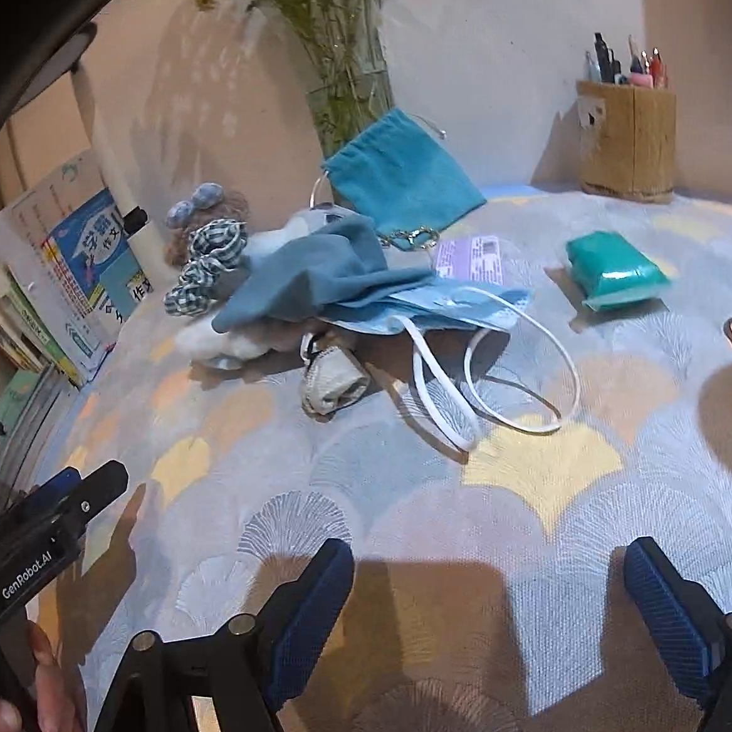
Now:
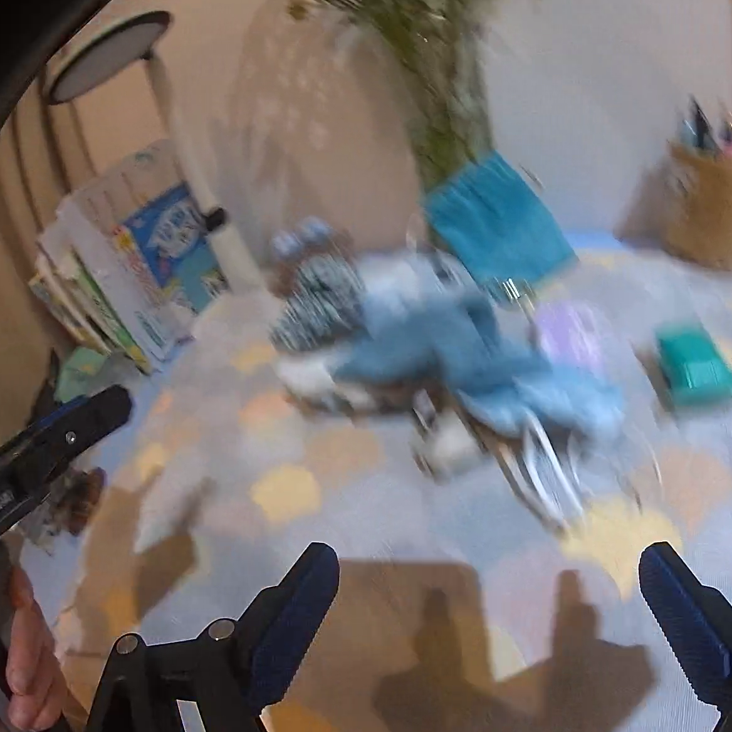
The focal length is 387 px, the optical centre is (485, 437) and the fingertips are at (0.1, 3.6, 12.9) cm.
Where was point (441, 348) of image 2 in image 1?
[314, 271]
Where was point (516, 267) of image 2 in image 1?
[420, 216]
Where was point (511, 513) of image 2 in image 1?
[402, 444]
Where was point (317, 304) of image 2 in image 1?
[205, 263]
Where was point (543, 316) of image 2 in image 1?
[443, 248]
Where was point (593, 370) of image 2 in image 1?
[492, 283]
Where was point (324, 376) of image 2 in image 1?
[210, 332]
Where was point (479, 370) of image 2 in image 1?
[352, 288]
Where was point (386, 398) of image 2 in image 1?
[273, 346]
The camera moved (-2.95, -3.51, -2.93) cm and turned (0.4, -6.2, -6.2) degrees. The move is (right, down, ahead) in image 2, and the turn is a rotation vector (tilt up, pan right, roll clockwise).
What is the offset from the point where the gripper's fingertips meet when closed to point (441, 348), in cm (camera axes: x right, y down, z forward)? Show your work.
Match in image 1: (314, 271)
Lens distortion: too large to triangulate
Estimated depth ≈ 17.4 cm
Right of the camera = (x − centre x) × depth / focal length = (441 − 485) × 17.4 / 387 = -2.0 cm
Down from the camera = (y − centre y) × depth / focal length = (348 − 437) × 17.4 / 387 = -4.0 cm
Offset = (right, down, depth) − fingertips = (-2.0, -4.0, 17.4) − (0.1, 3.6, 12.9) = (-2.1, -7.6, 4.5) cm
Would the fingertips close on that exact spot? no
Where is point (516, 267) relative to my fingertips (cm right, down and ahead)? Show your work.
Match in image 1: (420, 216)
Lens distortion: too large to triangulate
Estimated depth ≈ 30.4 cm
Right of the camera ≈ 2.6 cm
Down from the camera ≈ -14.4 cm
Offset = (right, down, depth) − fingertips = (2.6, -14.4, 30.4) − (0.1, 3.6, 12.9) = (2.5, -18.0, 17.5) cm
Would the fingertips close on that exact spot? no
